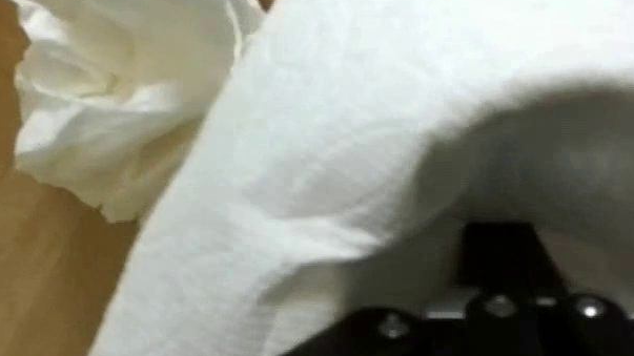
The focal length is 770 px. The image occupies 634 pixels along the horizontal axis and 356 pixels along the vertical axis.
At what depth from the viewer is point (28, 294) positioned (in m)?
0.227

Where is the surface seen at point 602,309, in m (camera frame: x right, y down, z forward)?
(0.047, 0.022, 0.124)

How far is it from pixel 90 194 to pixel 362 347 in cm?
10.6

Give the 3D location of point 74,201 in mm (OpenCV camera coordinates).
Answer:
(-67, 7, 217)

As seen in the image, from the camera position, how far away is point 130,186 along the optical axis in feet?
0.636

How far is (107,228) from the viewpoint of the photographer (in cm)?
22.1

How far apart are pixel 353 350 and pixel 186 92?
75 mm

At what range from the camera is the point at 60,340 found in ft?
0.769

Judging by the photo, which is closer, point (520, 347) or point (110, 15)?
point (520, 347)

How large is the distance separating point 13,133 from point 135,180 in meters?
0.039

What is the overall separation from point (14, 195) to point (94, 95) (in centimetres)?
6.3

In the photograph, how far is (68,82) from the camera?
0.166 meters

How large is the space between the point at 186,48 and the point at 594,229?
0.289ft

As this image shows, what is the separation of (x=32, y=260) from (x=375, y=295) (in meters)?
0.127

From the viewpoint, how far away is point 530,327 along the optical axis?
0.119 meters

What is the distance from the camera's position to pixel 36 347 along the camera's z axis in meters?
0.234

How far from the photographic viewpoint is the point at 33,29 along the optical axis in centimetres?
16.5

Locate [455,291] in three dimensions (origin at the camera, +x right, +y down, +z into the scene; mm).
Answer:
(28, 23, 153)

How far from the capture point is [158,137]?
0.592ft
